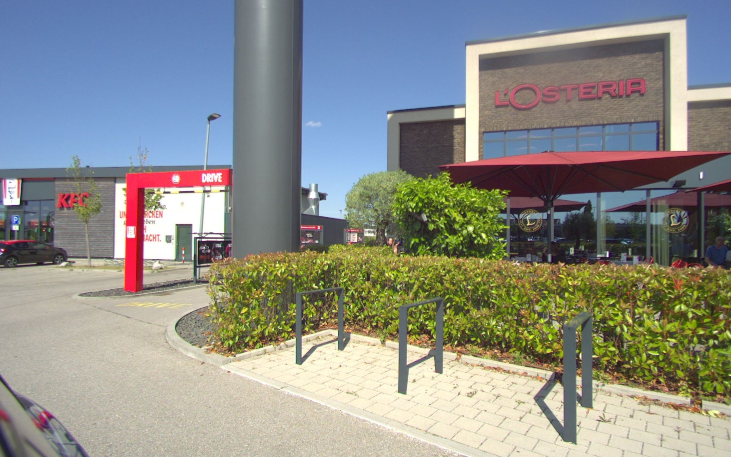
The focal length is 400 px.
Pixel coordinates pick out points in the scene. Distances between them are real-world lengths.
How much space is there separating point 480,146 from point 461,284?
13309 mm

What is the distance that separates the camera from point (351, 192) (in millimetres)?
10430

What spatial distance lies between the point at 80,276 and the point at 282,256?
16703 mm

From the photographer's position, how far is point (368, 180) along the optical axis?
1015 centimetres

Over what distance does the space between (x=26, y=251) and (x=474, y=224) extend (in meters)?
26.6

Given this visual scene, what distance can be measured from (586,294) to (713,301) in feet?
3.19

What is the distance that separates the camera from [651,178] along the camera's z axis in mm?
8458

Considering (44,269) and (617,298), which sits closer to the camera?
(617,298)

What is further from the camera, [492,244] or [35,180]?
[35,180]

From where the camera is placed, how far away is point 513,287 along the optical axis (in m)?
4.47

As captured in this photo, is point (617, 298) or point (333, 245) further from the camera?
point (333, 245)

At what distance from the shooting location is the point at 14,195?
95.7 feet

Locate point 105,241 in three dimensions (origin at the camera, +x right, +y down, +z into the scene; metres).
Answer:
(-17.54, 0.89, 26.71)

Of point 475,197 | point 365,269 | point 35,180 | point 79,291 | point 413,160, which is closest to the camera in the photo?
point 365,269

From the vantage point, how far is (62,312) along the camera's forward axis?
27.7 ft

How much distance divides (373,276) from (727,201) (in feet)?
45.7

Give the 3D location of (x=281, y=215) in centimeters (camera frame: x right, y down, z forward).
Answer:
(-141, -22, 662)

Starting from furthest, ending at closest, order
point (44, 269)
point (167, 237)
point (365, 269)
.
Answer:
1. point (167, 237)
2. point (44, 269)
3. point (365, 269)

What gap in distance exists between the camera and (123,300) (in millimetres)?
9905

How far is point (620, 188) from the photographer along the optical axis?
1013 cm

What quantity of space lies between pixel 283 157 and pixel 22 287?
13217 millimetres

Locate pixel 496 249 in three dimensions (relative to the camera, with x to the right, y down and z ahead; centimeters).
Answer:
(207, 33, 622)

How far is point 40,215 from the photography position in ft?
94.3
